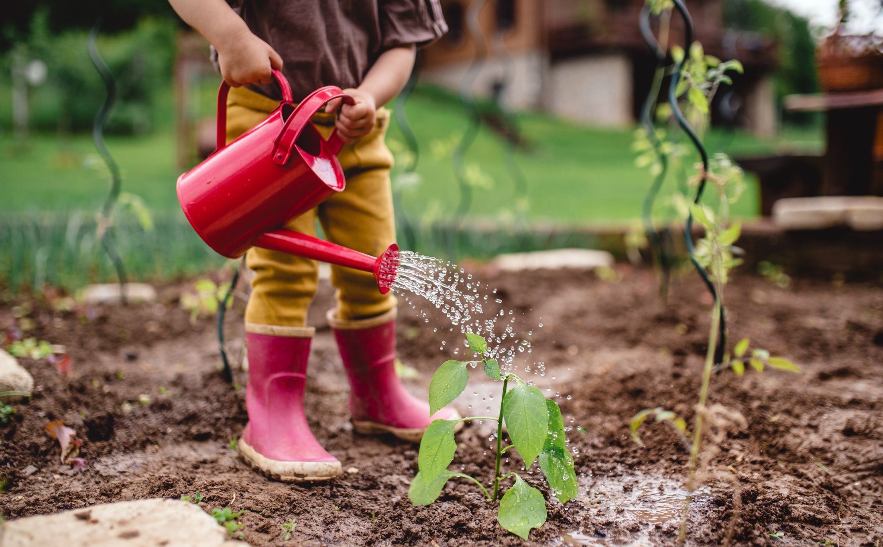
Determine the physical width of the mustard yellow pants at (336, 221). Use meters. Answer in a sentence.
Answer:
For the mustard yellow pants at (336, 221), the width is 0.195 meters.
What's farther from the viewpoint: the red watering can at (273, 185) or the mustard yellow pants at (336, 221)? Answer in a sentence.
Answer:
Between the red watering can at (273, 185) and the mustard yellow pants at (336, 221), the more distant from the lens is the mustard yellow pants.
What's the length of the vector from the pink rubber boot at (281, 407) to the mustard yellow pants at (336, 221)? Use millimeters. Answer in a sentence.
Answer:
The 3D distance between the pink rubber boot at (281, 407) and the mustard yellow pants at (336, 221) comes to 257 millimeters.
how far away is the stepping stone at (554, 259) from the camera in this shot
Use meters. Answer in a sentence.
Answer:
Seen from the camera, the stepping stone at (554, 259) lies at a depth of 2.080 meters.
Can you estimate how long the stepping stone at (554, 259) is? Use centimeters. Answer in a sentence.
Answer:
The estimated length of the stepping stone at (554, 259) is 34.5 centimeters.
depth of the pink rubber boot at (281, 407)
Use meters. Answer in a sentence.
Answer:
Relative to the camera, the pink rubber boot at (281, 407) sits at a depth of 0.934 meters.
